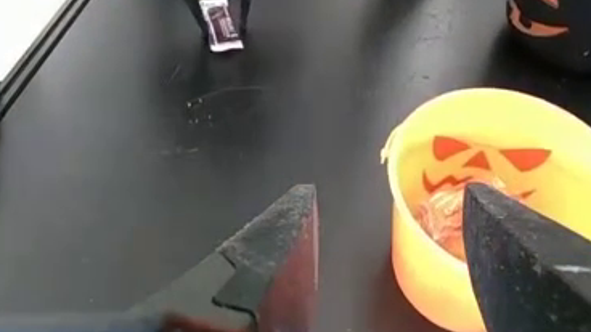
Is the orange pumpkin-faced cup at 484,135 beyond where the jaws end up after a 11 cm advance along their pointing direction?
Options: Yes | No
Yes

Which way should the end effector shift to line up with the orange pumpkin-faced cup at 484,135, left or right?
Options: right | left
right

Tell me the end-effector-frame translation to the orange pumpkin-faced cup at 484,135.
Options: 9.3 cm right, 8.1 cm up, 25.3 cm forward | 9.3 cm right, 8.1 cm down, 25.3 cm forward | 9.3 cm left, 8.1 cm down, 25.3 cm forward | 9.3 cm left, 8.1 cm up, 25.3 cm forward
9.3 cm right, 8.1 cm down, 25.3 cm forward

